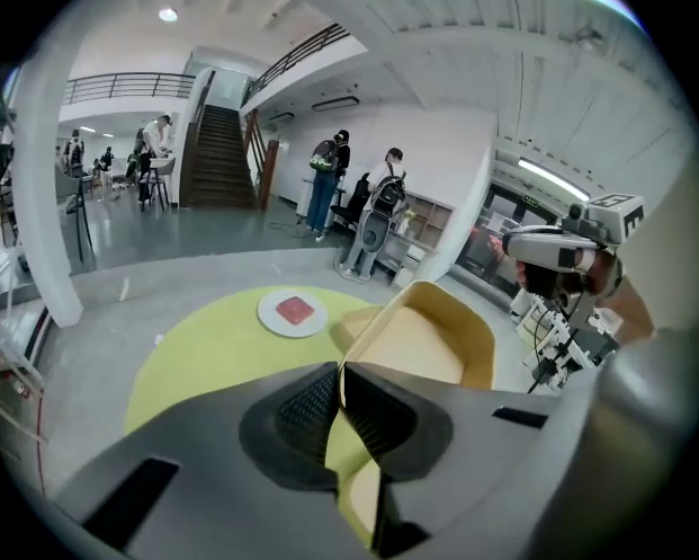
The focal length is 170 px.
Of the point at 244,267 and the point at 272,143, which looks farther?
the point at 272,143

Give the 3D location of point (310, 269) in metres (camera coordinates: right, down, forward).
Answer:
(-0.478, -0.123, 2.022)

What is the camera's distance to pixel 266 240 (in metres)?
1.706

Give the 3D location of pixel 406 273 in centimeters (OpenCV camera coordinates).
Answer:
(73.4, -8.6, 211.7)

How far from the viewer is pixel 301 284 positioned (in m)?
1.707

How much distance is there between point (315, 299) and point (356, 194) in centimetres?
258.6

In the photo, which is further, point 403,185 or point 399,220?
point 399,220

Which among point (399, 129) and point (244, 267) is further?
point (399, 129)

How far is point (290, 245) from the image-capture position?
5.917ft

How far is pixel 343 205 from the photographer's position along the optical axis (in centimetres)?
285.9

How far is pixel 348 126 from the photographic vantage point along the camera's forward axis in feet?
8.570

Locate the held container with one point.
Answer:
(428, 343)

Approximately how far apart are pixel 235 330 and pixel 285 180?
5.035m

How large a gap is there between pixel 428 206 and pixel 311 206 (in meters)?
1.699

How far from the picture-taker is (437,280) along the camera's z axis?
321.9 cm

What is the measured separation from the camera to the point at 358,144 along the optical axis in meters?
2.572

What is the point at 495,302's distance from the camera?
10.659 ft

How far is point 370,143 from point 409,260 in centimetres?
213.6
